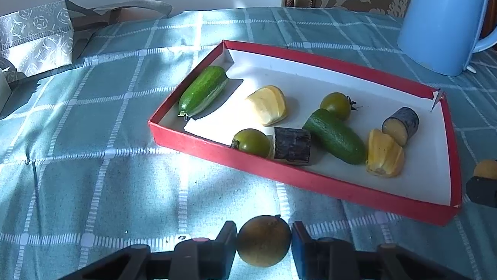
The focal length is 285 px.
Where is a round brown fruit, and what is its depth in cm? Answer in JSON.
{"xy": [263, 240], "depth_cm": 13.6}
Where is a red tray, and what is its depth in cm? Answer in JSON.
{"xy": [450, 152], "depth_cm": 26.3}
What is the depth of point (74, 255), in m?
0.197
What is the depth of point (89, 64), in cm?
39.2
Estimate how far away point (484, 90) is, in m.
0.420
